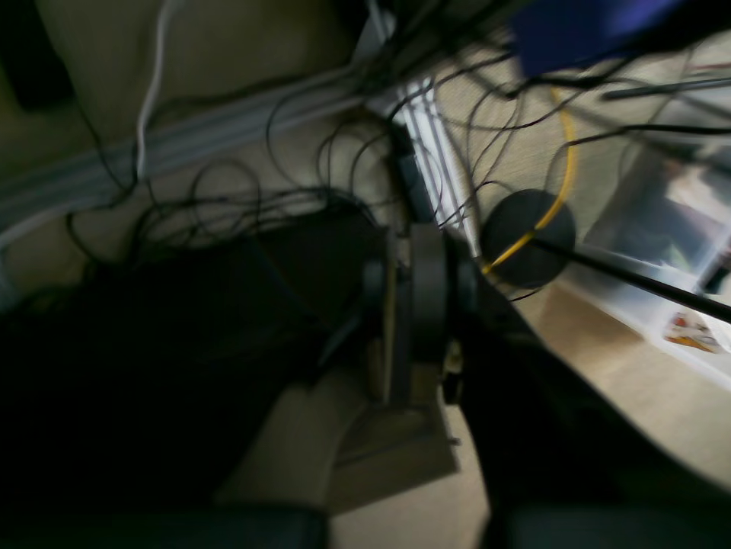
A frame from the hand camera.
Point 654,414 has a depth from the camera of 1.024 meters.
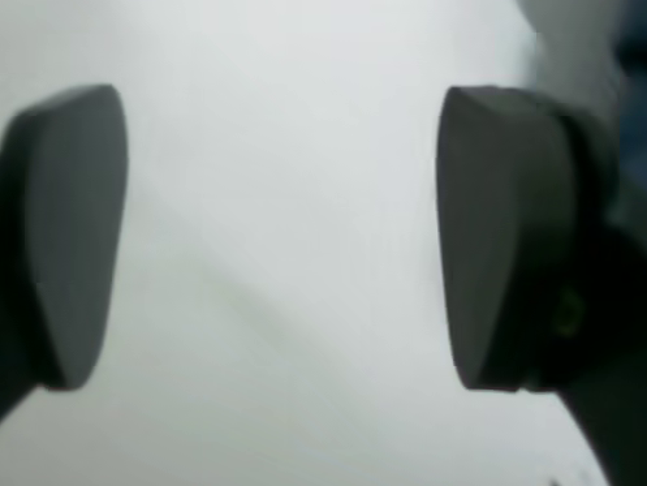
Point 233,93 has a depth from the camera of 0.247 meters.
